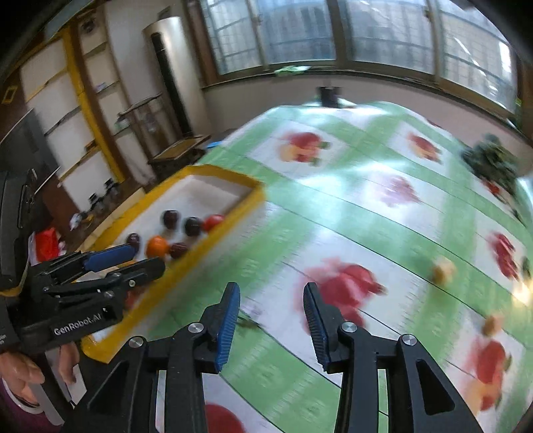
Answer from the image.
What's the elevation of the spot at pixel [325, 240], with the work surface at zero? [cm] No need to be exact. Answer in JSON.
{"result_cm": 0}
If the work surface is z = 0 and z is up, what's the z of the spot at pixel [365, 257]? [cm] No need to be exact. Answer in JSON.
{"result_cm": 0}
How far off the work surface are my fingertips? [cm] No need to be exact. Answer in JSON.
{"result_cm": 6}
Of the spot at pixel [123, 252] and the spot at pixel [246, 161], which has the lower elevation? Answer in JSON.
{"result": "spot at pixel [246, 161]"}
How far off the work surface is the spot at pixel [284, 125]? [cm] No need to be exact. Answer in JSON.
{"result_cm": 4}
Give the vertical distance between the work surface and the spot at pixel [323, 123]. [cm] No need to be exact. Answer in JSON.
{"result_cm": 4}
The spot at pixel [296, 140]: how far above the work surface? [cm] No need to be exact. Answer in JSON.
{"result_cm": 3}
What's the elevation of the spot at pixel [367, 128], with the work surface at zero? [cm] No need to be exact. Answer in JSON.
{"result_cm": 4}
